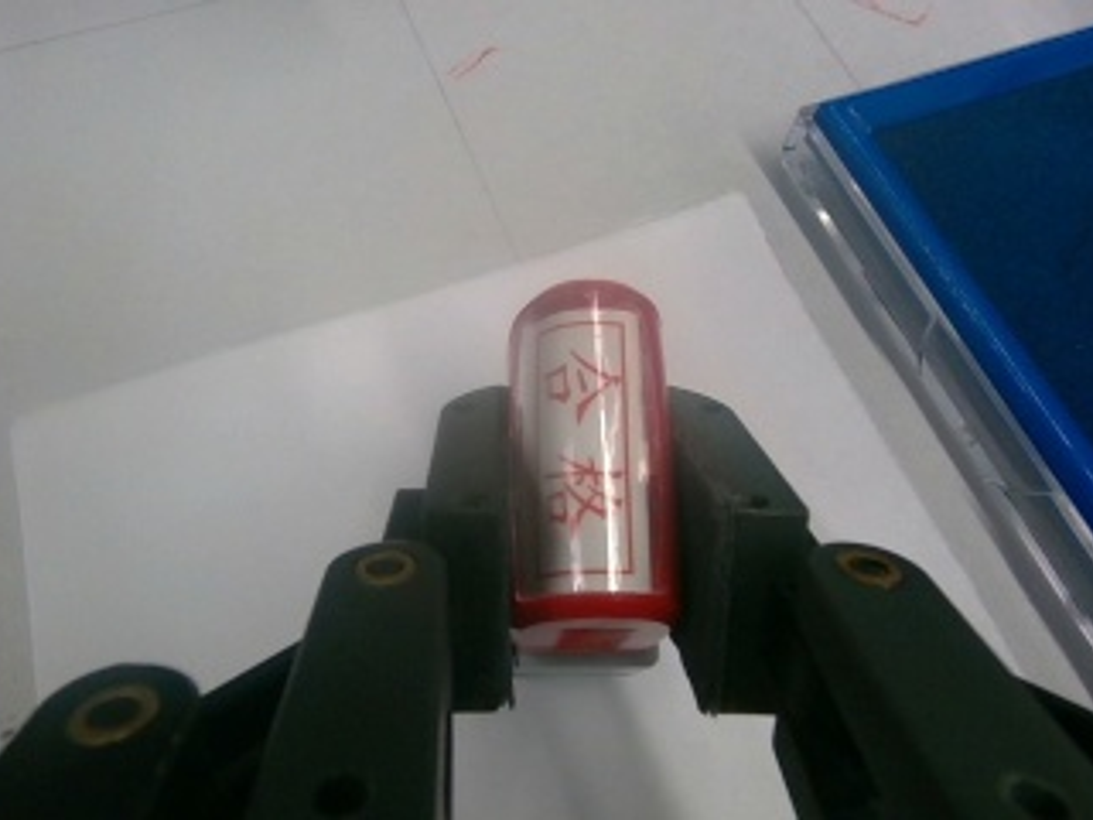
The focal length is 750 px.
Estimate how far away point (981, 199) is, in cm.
14.1
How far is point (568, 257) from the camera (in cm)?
14.8
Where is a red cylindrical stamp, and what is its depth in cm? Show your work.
Position in the image: (592, 497)
Endpoints: (589, 281), (595, 653)
Span in pixels = √((595 − 589)² + (653 − 281)²) = 372 px
Actual span ≈ 4.6 cm
Depth = focal length × actual span ÷ span in pixels = 750 × 4.6 ÷ 372 = 9.3 cm
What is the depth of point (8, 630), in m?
0.12
